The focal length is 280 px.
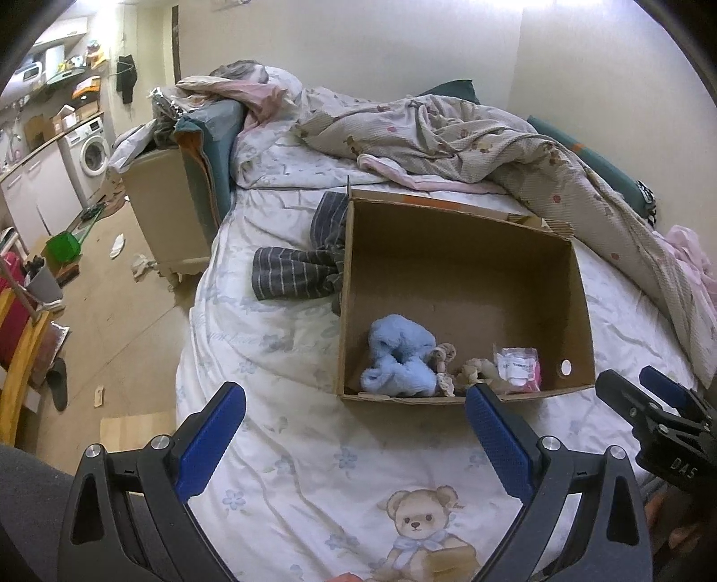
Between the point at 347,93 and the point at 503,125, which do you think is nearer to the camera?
the point at 503,125

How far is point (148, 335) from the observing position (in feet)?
2.71

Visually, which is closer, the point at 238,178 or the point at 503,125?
the point at 238,178

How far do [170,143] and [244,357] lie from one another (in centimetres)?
66.0

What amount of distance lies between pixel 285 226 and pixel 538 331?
450 millimetres

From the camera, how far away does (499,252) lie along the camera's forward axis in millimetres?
315

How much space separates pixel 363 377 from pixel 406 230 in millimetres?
163

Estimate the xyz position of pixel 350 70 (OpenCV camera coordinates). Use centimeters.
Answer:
(-2.8, -133.5, 115.5)

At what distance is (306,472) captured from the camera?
22.5 centimetres

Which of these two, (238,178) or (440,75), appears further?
(440,75)

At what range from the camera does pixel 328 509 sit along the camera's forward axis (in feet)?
0.66

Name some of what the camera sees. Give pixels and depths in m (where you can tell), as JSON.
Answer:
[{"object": "crumpled beige quilt", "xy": [471, 139], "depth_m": 0.633}, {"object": "floor", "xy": [112, 314]}, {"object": "frilly beige scrunchie", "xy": [444, 358], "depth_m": 0.254}, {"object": "clear plastic packet", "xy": [516, 365]}, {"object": "green tub", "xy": [63, 246]}, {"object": "bed", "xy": [314, 470], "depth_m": 0.227}]

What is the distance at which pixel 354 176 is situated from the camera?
0.64 m

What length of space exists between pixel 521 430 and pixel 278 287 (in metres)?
0.33

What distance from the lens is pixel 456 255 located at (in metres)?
0.33

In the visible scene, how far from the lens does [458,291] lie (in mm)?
341

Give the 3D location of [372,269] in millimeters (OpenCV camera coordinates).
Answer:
(21, -44, 343)

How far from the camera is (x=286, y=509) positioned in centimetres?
19.7
